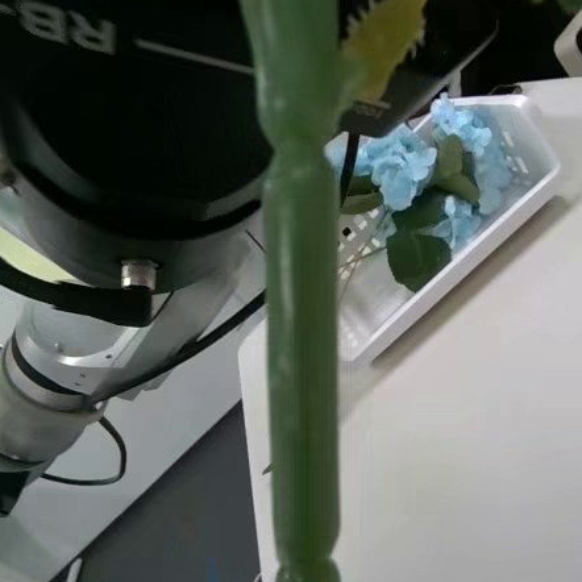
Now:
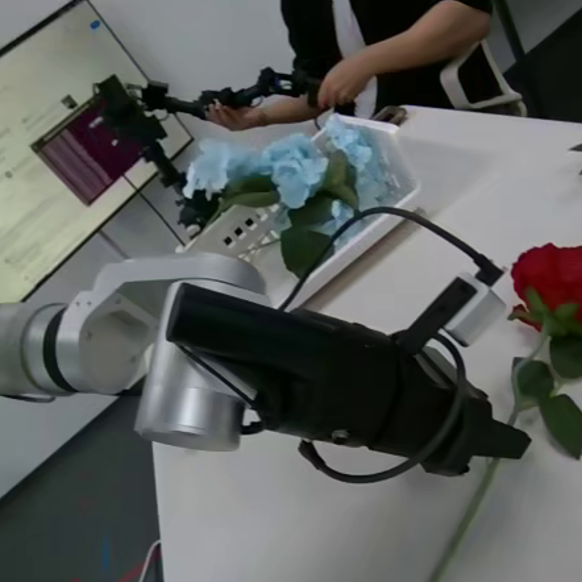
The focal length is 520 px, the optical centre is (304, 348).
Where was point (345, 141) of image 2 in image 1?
[458, 124]
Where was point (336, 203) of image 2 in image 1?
[450, 199]
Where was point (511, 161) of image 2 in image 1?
out of view
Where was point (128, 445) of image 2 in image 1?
[230, 469]
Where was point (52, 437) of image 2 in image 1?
[158, 461]
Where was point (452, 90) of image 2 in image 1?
[569, 60]
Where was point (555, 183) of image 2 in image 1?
out of view
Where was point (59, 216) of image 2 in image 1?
hidden
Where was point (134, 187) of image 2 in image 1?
hidden
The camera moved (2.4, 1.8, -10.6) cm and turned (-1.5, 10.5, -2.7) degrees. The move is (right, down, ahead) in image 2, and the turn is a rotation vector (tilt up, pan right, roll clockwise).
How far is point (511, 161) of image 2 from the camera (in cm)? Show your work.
Match in image 1: out of view, so can't triangulate
Estimated depth ≈ 69.5 cm
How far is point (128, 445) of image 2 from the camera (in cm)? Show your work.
Match in image 1: (230, 469)
Lens distortion: small
Corrected for the turn = (230, 469) rotated by (1.5, -10.5, 2.7) degrees = (124, 454)
Disparity in y = 454 - 445 = 9 px, too small to triangulate
Estimated depth ≈ 243.2 cm
